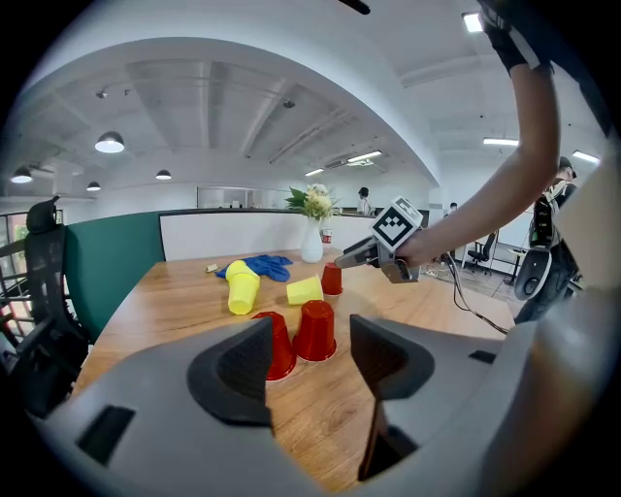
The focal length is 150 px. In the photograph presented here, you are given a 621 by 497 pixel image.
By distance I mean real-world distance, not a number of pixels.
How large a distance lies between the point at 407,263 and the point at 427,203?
4.795 meters

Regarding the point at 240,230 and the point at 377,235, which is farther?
the point at 240,230

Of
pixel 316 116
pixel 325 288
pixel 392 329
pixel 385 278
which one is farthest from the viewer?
pixel 316 116

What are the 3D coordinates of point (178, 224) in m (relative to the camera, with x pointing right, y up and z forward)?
(-0.583, 0.101, 0.507)

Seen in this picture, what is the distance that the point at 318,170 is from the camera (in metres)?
5.193

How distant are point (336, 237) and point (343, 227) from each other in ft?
0.312

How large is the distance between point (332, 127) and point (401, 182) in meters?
2.686

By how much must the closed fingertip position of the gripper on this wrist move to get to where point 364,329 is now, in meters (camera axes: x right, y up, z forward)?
(0.022, 0.008, -0.038)

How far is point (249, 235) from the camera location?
71.1cm

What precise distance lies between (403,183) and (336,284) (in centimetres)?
504.7

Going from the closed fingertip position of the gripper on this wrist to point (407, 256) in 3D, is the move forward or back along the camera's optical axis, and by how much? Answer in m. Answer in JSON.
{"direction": "forward", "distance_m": 0.140}

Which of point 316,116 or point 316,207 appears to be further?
point 316,116

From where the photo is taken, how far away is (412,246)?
232 mm

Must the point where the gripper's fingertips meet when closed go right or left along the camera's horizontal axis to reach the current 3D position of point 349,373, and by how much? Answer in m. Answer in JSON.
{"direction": "right", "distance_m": 0.048}

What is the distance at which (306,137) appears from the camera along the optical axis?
354.7 centimetres

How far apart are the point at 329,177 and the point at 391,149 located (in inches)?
98.82

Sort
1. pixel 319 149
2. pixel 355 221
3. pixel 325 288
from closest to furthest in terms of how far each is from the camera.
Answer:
pixel 325 288
pixel 355 221
pixel 319 149

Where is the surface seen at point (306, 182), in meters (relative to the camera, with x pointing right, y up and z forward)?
(-0.192, 2.662, 5.615)

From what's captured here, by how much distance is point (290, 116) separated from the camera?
2.806 meters

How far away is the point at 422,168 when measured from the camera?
7.540 feet

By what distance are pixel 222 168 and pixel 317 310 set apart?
5.905 m

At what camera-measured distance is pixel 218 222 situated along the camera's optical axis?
2.007 feet

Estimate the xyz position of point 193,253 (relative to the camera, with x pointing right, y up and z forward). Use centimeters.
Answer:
(-54.5, -2.9, 57.2)

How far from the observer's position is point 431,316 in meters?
0.274

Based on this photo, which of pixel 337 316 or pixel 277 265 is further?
pixel 277 265

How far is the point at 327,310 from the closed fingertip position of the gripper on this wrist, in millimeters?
99

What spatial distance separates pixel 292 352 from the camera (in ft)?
0.608
